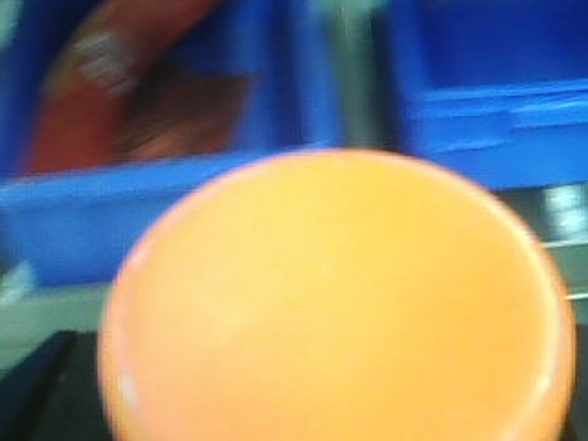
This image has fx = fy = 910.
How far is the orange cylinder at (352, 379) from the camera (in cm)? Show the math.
True size ≈ 4.8 cm
Endpoints: (100, 379), (574, 379)
Size in the image = 574 - 100 = 474 px
Depth = focal length * true size / size in the image = 910 * 4.8 / 474 = 9.2 cm
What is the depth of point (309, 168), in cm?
11.1
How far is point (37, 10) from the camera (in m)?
1.140
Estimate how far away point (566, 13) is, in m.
1.331
